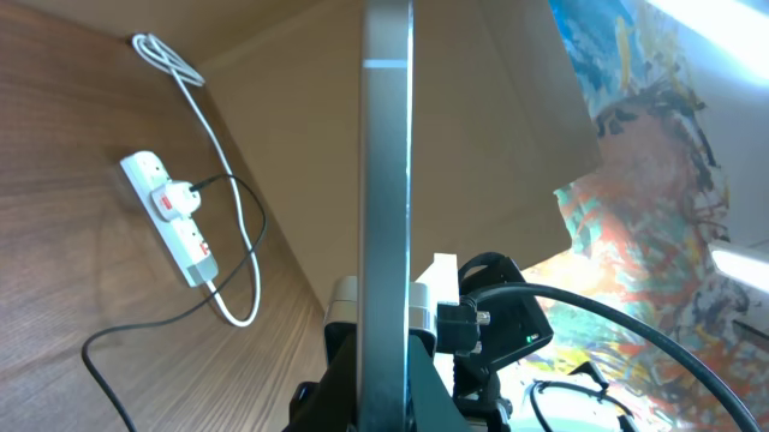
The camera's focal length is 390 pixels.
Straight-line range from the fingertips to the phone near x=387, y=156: 5.4 cm.
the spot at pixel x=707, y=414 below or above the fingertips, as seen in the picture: Below.
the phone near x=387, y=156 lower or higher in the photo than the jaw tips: Higher.
